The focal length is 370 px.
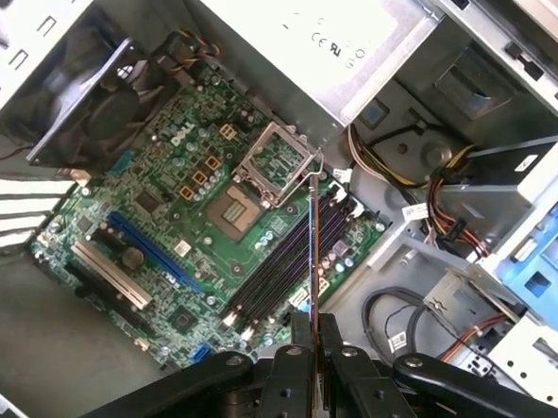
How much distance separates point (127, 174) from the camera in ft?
1.148

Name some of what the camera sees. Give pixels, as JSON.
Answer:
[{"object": "ram", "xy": [312, 243]}]

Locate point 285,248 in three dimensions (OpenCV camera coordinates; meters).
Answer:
(0.006, 0.036, 0.343)

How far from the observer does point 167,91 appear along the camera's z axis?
0.936 feet

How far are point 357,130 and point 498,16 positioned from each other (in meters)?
0.153

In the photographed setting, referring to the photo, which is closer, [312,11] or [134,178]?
[312,11]

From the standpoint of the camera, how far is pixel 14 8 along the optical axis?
1.147 feet

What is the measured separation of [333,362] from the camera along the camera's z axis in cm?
10.9

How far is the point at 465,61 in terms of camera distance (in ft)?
0.654

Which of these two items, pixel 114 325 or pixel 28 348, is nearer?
pixel 28 348

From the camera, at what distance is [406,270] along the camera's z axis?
14.15 inches

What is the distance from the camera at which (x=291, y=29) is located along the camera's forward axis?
20.1 cm

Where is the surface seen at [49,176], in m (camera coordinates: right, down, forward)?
(-0.187, -0.026, 0.306)

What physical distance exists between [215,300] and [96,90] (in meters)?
0.211

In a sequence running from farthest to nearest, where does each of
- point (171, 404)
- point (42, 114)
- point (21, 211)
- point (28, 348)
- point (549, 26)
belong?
point (21, 211), point (28, 348), point (42, 114), point (549, 26), point (171, 404)

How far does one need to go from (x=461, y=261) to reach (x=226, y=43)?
20.4cm

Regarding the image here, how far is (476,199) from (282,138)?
0.170m

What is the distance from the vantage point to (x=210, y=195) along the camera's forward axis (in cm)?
34.8
